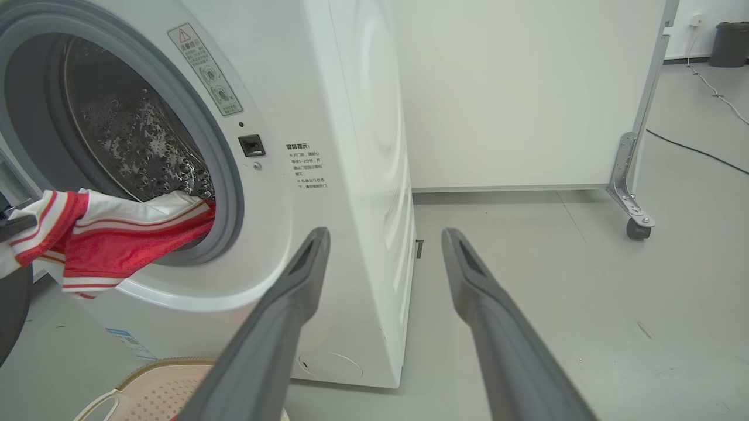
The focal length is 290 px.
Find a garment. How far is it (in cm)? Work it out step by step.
Pixel: (117, 234)
Opposite edges: (106, 290), (108, 195)
Size in pixels = √((108 − 106)² + (290 − 195)²) = 95 px
True size ≈ 10.5 cm
Distance from the camera = focal length × true size / size in pixels = 290 × 10.5 / 95 = 32.1 cm
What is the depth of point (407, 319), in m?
0.665
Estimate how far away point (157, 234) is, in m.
0.355
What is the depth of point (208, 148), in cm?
30.0
